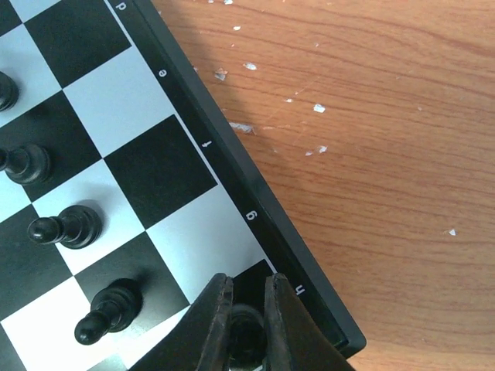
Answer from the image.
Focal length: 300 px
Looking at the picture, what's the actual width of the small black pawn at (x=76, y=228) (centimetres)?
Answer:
around 1.3 centimetres
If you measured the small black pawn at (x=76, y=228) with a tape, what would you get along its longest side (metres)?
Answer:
around 0.023 metres
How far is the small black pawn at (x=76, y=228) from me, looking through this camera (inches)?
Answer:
around 4.0 inches
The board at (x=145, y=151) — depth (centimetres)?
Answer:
around 11.3 centimetres
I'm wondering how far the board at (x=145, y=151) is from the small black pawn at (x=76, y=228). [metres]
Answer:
around 0.035 metres
